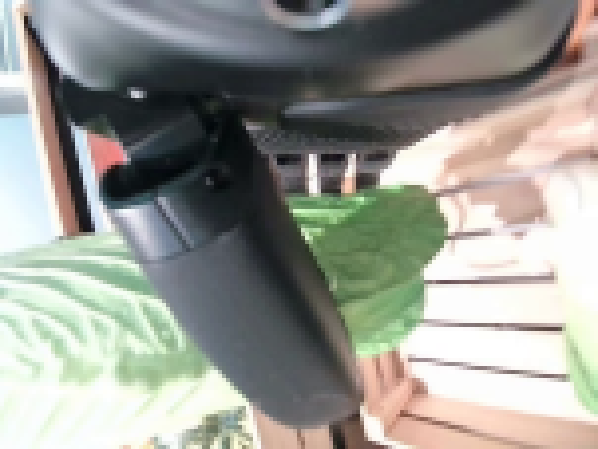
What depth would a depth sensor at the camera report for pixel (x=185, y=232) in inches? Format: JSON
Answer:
{"answer_in": 2.1}
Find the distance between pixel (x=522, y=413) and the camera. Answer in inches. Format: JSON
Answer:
{"answer_in": 14.3}
